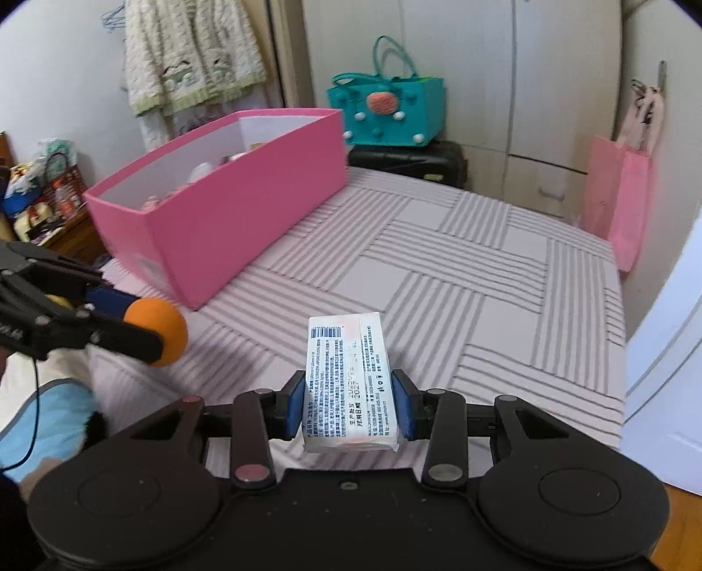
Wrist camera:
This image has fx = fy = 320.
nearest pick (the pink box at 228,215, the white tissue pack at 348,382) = The white tissue pack
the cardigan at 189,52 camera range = 814 millimetres
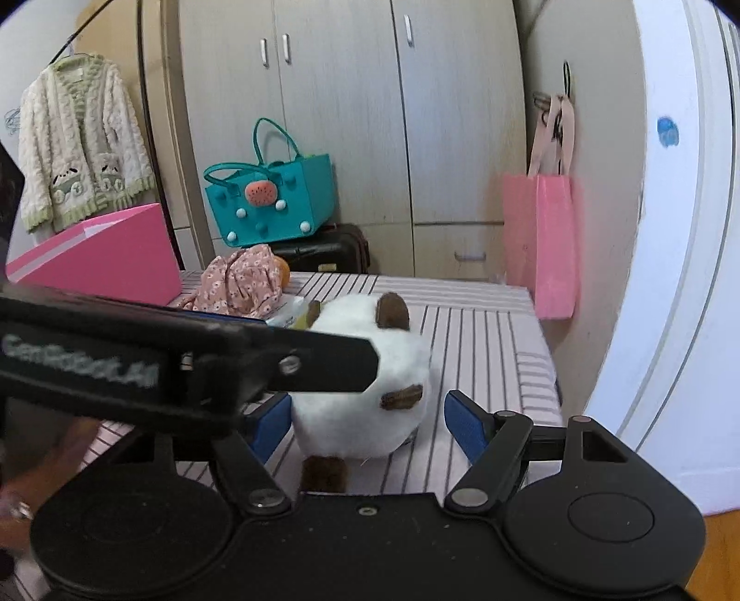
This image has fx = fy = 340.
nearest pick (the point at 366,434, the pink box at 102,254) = The point at 366,434
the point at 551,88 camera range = 580 millimetres
